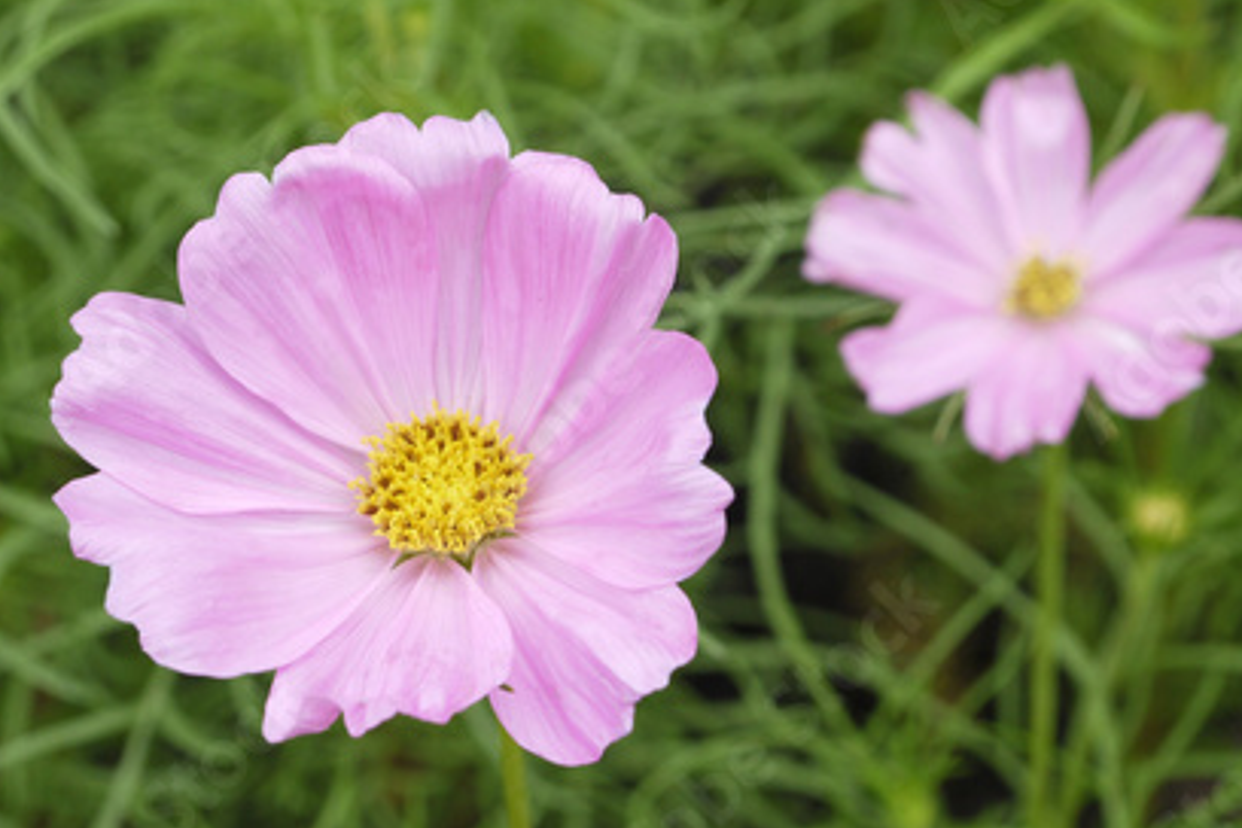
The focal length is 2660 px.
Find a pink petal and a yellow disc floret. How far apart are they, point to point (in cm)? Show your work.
Pink petal: at (220, 576), depth ≈ 26.3 cm
Yellow disc floret: at (442, 485), depth ≈ 27.5 cm
Offset in the image plane ≈ 2.3 cm
Depth offset = 27.5 − 26.3 = 1.2 cm
Total distance = √(offset in the image plane² + depth offset²) = √(2.3² + 1.2²) = 2.6 cm
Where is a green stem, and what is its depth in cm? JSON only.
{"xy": [1045, 689], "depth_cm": 34.2}
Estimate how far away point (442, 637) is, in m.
0.26
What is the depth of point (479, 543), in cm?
28.0
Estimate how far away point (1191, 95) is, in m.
0.42
